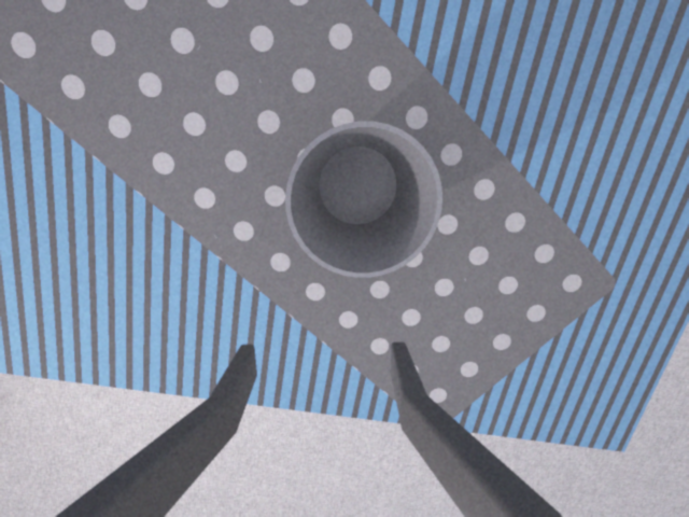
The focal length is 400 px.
Q1. The cup is the target. How far do I shift sideways and vertically to align in inches?
A1. 0.9 inches to the right, then 0.9 inches up

Q2. Robot, how far up or down in your own frame do you need to shift to line up with the surface at (528, 82) in inches?
A2. 4.1 inches up

Q3. What forward distance along the approach axis separates the fingertips from the cup in inches?
A3. about 7.3 inches

Q4. fingertips to the surface at (211, 12) under 6 inches? Yes or no?
A4. no

Q5. How far to the left or right of where the gripper is pointing is the surface at (590, 52) in inches?
A5. 7.0 inches to the right

Q6. Side of the surface at (528, 82) with respect to the end effector: left or right?
A6. right

Q7. My camera shows the surface at (590, 52); should I move up or down in this frame to point straight at it?
A7. up

